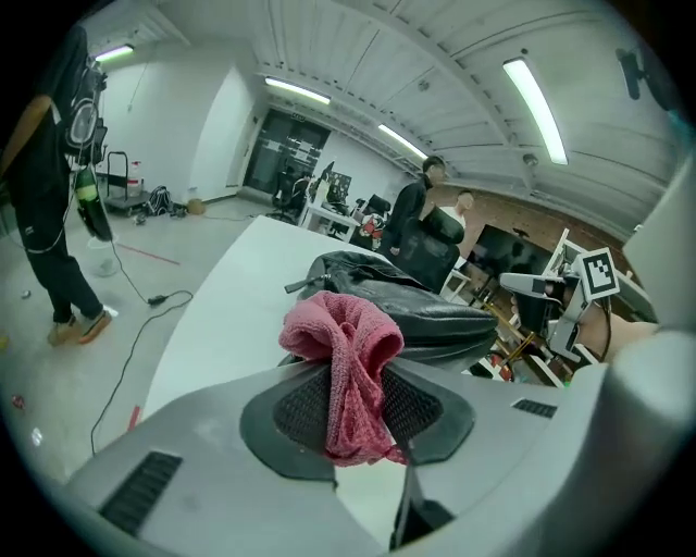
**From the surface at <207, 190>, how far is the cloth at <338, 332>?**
distance from the surface at <207, 190> to the cloth at <338, 332> is roughly 376.7 cm

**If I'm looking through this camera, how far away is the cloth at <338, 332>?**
The distance from the camera to the cloth at <338, 332> is 8.9 cm.

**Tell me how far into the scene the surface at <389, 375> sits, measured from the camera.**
In this image, the depth of the surface at <389, 375> is roughly 7.9 cm.

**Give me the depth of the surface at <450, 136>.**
Along the camera's viewing axis, the surface at <450, 136> is 211.2 cm out.

